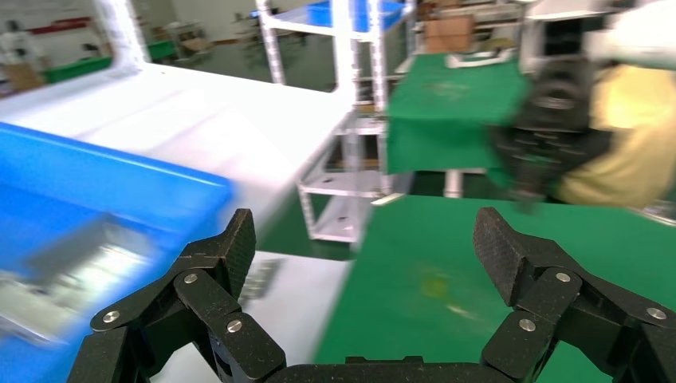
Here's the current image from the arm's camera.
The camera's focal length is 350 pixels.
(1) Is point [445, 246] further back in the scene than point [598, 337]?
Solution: Yes
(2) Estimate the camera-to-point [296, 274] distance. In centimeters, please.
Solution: Approximately 82.4 cm.
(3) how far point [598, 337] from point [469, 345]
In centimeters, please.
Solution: It's about 45.2 cm.
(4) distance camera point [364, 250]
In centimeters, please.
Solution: 68.3 cm, roughly.
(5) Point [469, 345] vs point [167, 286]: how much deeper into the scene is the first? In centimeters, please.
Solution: It's 39.3 cm deeper.
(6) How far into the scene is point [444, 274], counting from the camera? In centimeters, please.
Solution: Point [444, 274] sits about 61.4 cm away.
